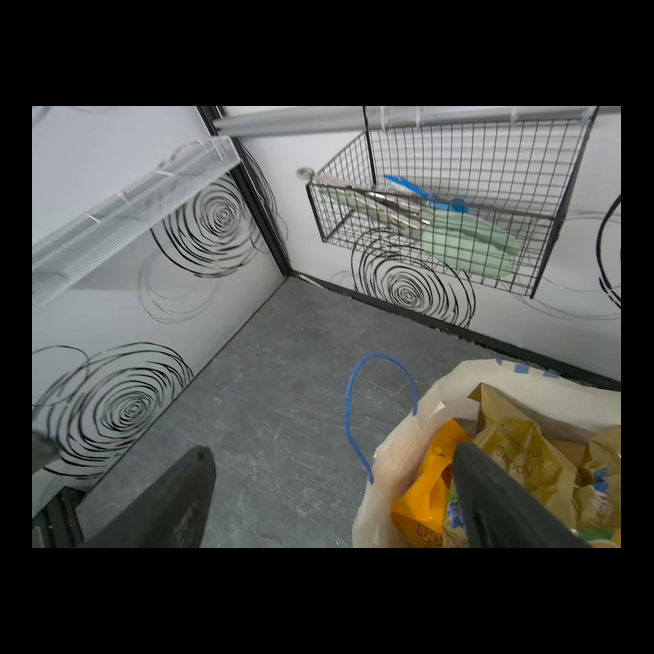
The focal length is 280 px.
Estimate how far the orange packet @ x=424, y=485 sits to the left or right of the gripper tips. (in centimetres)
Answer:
9.4 cm to the right
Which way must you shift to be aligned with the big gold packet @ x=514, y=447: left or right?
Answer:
right
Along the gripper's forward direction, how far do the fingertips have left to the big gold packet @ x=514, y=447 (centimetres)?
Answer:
12.5 cm
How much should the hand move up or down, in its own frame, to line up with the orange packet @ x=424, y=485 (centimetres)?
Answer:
19.1 cm down
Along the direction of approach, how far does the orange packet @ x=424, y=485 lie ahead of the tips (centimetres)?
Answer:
10.5 cm
